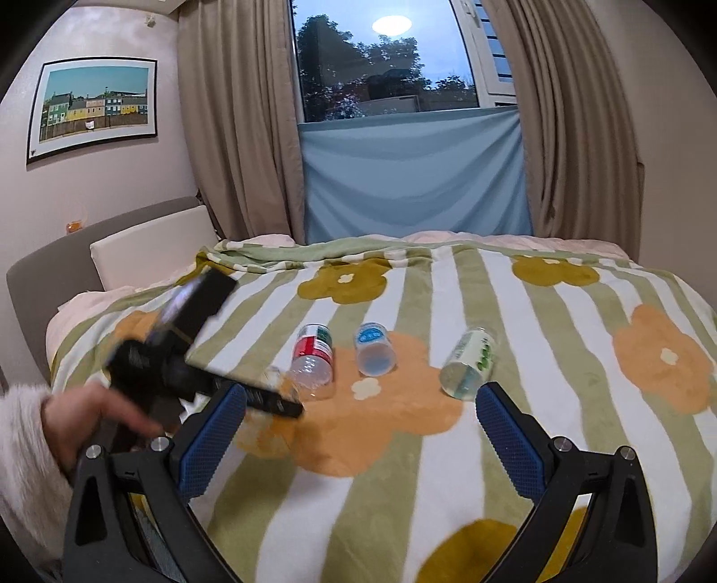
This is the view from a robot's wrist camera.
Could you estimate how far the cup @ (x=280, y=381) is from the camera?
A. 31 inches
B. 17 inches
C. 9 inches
C
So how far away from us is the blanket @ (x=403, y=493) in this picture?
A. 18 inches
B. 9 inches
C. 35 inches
B
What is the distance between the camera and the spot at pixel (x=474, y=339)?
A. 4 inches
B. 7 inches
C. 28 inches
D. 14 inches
D
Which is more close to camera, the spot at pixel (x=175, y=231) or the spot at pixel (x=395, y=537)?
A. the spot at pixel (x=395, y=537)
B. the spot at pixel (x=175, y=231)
A
